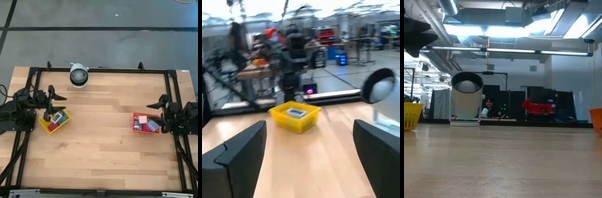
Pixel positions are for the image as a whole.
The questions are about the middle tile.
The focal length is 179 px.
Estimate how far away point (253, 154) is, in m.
0.082
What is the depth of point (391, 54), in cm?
513.8
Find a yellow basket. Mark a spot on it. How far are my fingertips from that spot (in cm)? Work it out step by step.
Where the fingertips would meet: at (312, 128), depth ~ 10.9 cm
Yellow basket: at (295, 122), depth ~ 56.7 cm
Forward = object depth - fingertip depth = 56.7 - 10.9 = 45.8 cm
Right of the fingertips ~ -0.9 cm
Down from the fingertips ~ 5.9 cm
Distance = sqrt(forward**2 + right**2 + down**2) = sqrt(45.8**2 + (-0.9)**2 + 5.9**2) = 46.2 cm
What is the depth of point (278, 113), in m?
0.609
